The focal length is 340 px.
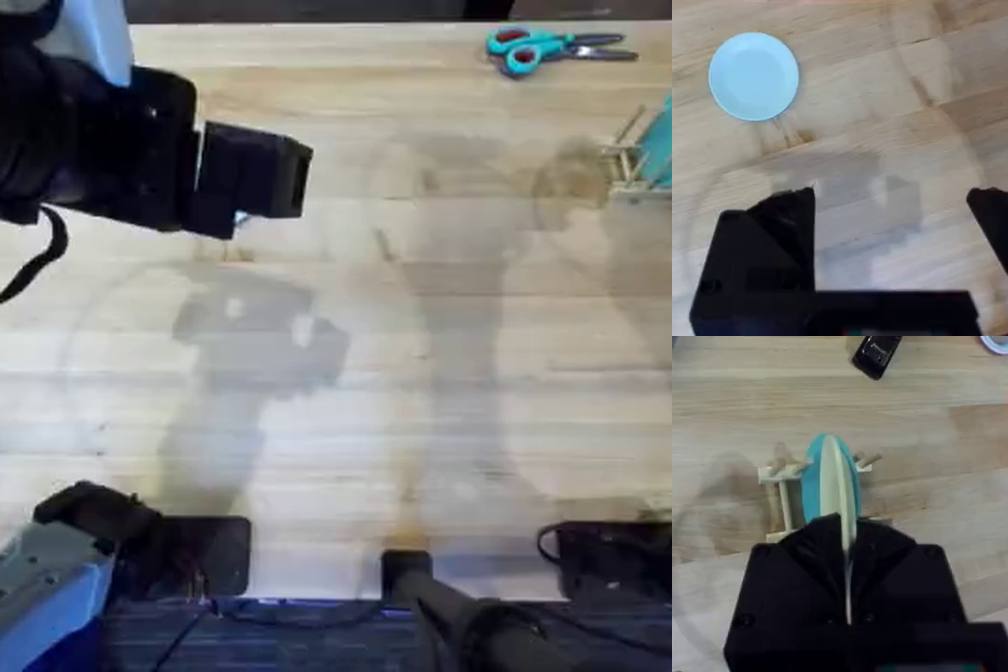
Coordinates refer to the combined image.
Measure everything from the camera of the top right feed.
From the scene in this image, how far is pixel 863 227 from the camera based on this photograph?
448 mm

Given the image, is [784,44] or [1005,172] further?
[1005,172]

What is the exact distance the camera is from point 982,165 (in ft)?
1.55

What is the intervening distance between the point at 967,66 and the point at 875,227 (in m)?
0.25

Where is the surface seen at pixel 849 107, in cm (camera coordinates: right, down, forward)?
(1.2, -8.0, 45.3)

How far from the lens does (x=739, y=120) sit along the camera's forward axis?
434 millimetres

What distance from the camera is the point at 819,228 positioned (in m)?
0.44

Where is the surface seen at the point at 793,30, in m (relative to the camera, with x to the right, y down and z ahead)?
(-0.063, -0.182, 0.448)

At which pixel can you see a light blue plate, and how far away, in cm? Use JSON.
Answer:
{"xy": [753, 76], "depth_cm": 43.4}

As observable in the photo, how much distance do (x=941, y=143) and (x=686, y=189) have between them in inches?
13.35

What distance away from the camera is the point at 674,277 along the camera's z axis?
0.41 m

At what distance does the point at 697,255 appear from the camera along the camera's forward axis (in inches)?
16.48

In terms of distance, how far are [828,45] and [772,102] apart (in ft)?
0.35

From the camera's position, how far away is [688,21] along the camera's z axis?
431 mm

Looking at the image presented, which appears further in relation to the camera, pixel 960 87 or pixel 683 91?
pixel 960 87

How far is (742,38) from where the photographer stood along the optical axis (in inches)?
16.99

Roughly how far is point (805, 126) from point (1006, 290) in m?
0.34
